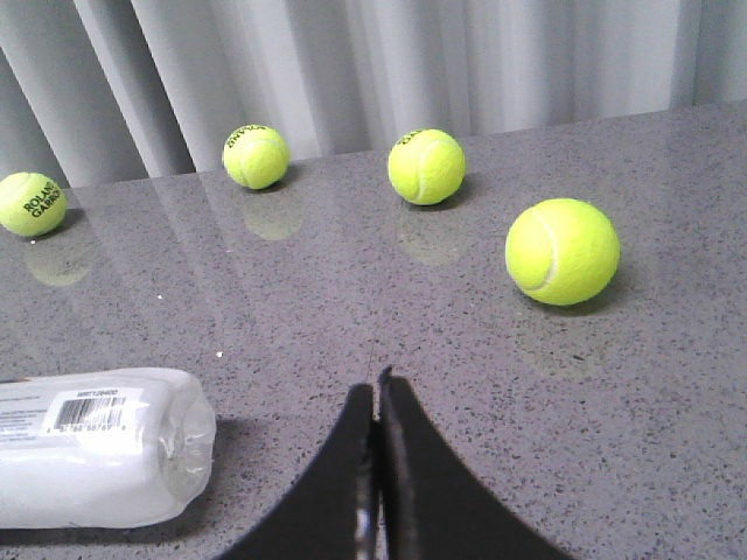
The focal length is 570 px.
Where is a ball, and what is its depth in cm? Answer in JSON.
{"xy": [562, 242], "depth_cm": 33.5}
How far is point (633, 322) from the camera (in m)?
0.344
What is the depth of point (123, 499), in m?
0.258
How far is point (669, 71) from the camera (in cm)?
58.6
